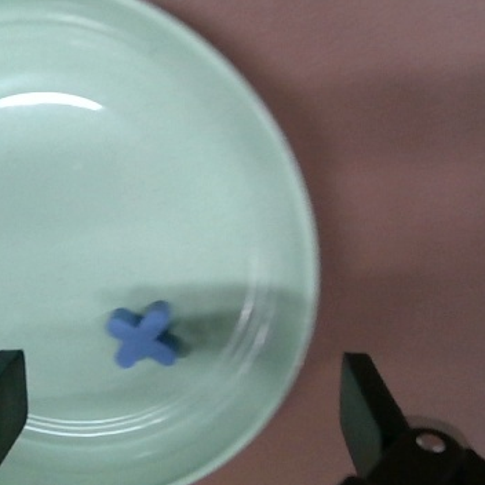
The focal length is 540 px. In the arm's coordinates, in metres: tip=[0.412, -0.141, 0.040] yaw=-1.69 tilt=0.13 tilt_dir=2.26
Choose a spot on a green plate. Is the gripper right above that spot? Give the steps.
Green plate: pixel (14, 155)
Spot straight below the gripper: (199, 322)
Gap right in the picture: about -0.068 m
Gap up in the picture: about 0.065 m
Picture right, in the arm's axes = (cos(yaw), sin(yaw)) = (cos(-1.69), sin(-1.69)) = (-0.119, -0.993)
Picture up, in the arm's axes = (-sin(yaw), cos(yaw)) = (0.993, -0.119)
Move = gap right * picture right + gap up * picture up = -0.068 * (-0.119, -0.993) + 0.065 * (0.993, -0.119) = (0.073, 0.060) m
New position = tip + move = (0.412, -0.141) + (0.073, 0.060) = (0.485, -0.081) m
Length of the move = sqrt(0.073^2 + 0.060^2) = 0.094 m
Lined up (within 0.02 m)? 0.094 >= 0.02, so no
